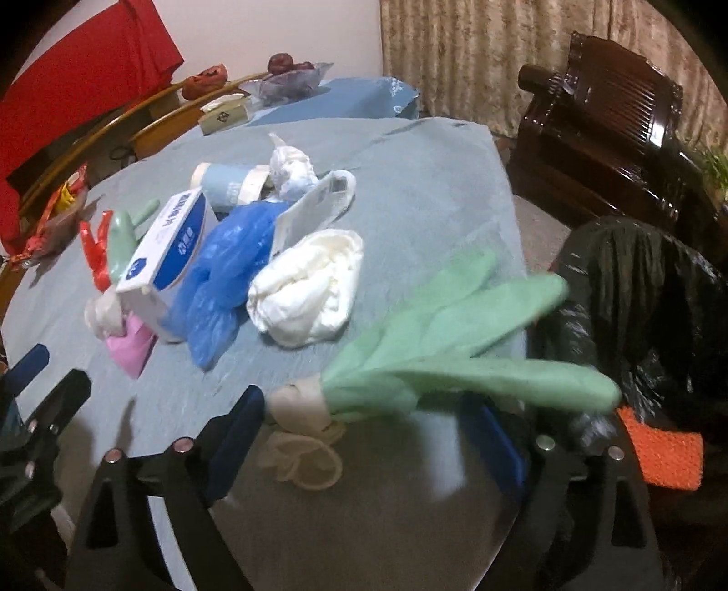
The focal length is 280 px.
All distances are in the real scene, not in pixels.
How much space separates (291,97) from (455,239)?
67.3 cm

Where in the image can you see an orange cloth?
(660, 455)

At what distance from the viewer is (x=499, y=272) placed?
0.472 feet

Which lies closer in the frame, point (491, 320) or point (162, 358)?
point (491, 320)

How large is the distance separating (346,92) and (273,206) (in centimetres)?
66.4

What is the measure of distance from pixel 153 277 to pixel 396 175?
0.714ft

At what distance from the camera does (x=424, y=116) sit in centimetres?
179.3

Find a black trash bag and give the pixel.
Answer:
(637,291)

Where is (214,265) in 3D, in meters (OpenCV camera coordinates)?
(-0.079, -0.024, 0.132)

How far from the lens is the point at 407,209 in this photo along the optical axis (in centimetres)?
20.7

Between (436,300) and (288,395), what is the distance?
75mm

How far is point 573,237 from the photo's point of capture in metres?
0.150

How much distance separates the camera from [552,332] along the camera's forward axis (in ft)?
0.374

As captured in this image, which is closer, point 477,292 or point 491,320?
point 491,320

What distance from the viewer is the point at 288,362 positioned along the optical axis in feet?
0.471

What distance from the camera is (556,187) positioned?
2.817ft

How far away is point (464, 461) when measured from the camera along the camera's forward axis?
10.1cm

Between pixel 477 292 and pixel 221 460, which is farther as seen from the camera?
pixel 477 292

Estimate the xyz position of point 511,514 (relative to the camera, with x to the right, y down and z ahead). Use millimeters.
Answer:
(64, 90, 85)
